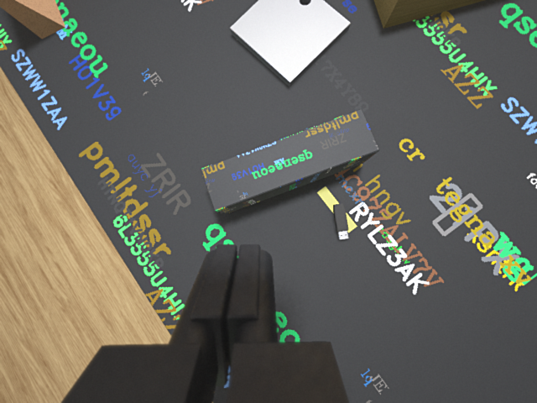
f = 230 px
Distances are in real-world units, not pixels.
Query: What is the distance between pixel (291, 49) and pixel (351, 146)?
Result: Approx. 12 centimetres.
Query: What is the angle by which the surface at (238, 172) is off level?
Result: Approx. 0°.
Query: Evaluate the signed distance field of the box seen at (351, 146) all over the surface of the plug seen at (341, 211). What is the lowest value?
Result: Approx. 3 centimetres.
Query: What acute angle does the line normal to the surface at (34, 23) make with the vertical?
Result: Approx. 90°.
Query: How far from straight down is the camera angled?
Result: Approx. 7°.
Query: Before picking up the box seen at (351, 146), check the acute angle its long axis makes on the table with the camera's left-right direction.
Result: Approx. 20°.
